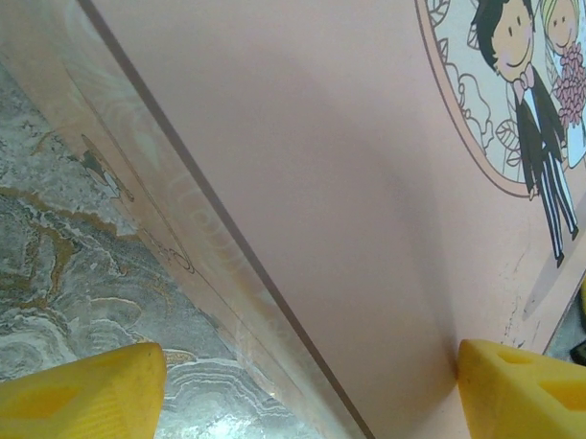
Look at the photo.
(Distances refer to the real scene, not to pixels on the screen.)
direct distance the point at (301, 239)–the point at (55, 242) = 9.0cm
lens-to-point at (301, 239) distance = 6.5cm
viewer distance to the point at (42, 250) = 11.4cm
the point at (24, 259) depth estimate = 11.2cm
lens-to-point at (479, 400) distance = 7.9cm
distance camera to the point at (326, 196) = 6.7cm
